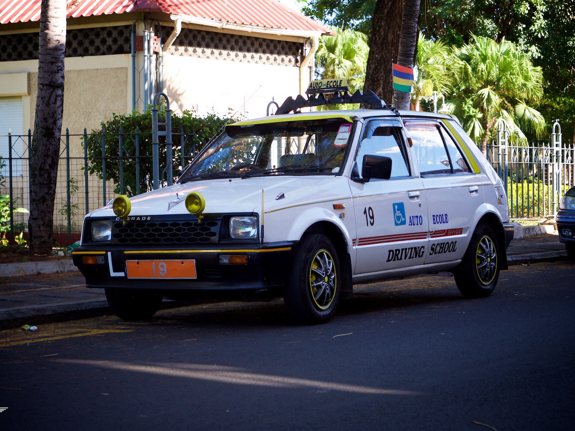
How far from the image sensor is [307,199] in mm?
6375

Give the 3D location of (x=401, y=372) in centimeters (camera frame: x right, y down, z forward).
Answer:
(66, 91, 488)

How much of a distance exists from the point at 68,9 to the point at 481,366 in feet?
44.6

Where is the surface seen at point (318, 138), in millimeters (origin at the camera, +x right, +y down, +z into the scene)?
(269, -662, 7196)

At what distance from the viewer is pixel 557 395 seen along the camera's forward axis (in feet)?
14.3

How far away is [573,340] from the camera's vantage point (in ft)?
19.0

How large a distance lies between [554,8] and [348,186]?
104 feet

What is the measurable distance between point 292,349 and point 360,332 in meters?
0.83

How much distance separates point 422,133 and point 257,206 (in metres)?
2.50

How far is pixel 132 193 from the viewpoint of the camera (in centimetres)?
1202

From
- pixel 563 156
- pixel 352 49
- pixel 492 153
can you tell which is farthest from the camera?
pixel 352 49

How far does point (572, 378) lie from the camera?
4.71 metres

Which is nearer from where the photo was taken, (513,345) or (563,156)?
(513,345)

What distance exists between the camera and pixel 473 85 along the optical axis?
32294 millimetres

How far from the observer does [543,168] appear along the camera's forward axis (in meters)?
17.1

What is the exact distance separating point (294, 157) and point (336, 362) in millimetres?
2482

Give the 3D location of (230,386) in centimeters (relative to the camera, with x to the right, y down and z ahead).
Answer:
(-31, 94, 460)

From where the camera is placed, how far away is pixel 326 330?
629cm

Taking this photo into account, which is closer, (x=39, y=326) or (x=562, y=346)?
(x=562, y=346)

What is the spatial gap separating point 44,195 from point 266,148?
4.38 m

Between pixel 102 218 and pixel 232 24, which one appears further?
pixel 232 24

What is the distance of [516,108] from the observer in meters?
33.3

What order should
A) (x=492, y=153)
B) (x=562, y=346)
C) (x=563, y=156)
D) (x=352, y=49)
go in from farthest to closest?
(x=352, y=49) → (x=563, y=156) → (x=492, y=153) → (x=562, y=346)
